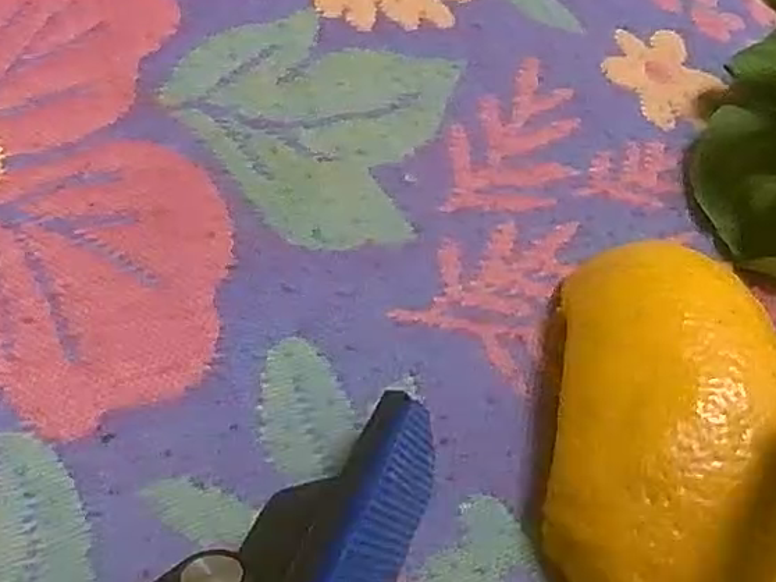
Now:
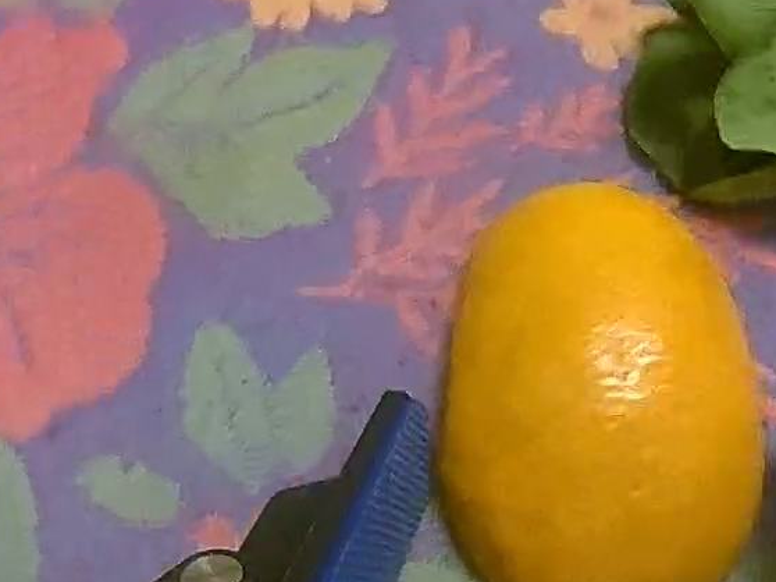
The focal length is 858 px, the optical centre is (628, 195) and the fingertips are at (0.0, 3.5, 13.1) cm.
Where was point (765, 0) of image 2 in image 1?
out of view
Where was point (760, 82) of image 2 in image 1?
out of view
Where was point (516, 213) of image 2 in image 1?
[603, 264]
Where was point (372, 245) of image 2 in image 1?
[455, 274]
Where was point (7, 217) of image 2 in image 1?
[39, 180]
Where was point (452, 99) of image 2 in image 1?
[524, 134]
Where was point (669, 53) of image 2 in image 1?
[736, 128]
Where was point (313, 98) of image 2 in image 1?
[387, 108]
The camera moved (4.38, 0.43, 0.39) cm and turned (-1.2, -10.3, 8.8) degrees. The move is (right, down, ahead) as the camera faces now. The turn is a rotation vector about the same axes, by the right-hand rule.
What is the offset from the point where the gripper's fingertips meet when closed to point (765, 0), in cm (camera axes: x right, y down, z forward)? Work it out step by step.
Same point in image 1: out of view, so can't triangulate
Depth by eye ~ 15.3 cm
Right of the camera = (x - centre x) * depth / focal length = (765 - 628) * 15.3 / 858 = 2.4 cm
Down from the camera = (y - centre y) * depth / focal length = (0 - 195) * 15.3 / 858 = -3.5 cm
Offset = (right, down, depth) - fingertips = (2.4, -3.5, 15.3) - (0.0, 3.5, 13.1) = (2.4, -7.0, 2.2) cm
Between the fingers? no
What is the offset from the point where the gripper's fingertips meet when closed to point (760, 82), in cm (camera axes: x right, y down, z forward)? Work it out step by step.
Same point in image 1: out of view, so can't triangulate
Depth by eye ~ 15.6 cm
Right of the camera = (x - centre x) * depth / focal length = (760 - 628) * 15.6 / 858 = 2.4 cm
Down from the camera = (y - centre y) * depth / focal length = (82 - 195) * 15.6 / 858 = -2.1 cm
Offset = (right, down, depth) - fingertips = (2.4, -2.1, 15.6) - (0.0, 3.5, 13.1) = (2.4, -5.6, 2.5) cm
Between the fingers? no
